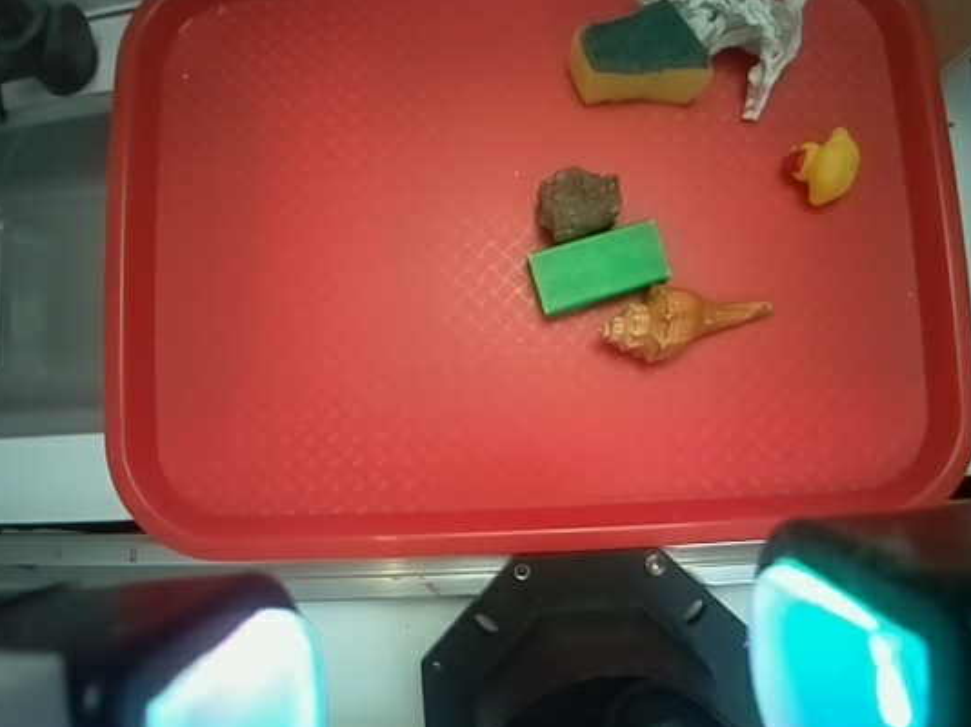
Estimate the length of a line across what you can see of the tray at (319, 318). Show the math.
Physical span ≈ 41.2 cm
Opposite edges: (108, 256), (962, 256)
Span in pixels = 962 - 108 = 854 px
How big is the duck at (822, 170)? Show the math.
Physical span ≈ 3.0 cm
Opposite edges: (799, 182), (861, 151)
Span in pixels = √((861 - 799)² + (182 - 151)²) = 69 px
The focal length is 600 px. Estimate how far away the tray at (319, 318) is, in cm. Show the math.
Depth = focal length · physical span / span in pixels = 600 · 41.2 / 854 = 28.9 cm
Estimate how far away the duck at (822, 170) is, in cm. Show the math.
Depth = focal length · physical span / span in pixels = 600 · 3.0 / 69 = 26.1 cm
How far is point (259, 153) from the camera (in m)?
0.292
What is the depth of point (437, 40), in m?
0.296
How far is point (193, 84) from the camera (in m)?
0.293
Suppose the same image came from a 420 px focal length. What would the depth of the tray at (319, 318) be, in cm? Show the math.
Depth = focal length · physical span / span in pixels = 420 · 41.2 / 854 = 20.3 cm
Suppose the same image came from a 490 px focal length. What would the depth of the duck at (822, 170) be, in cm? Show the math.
Depth = focal length · physical span / span in pixels = 490 · 3.0 / 69 = 21.3 cm
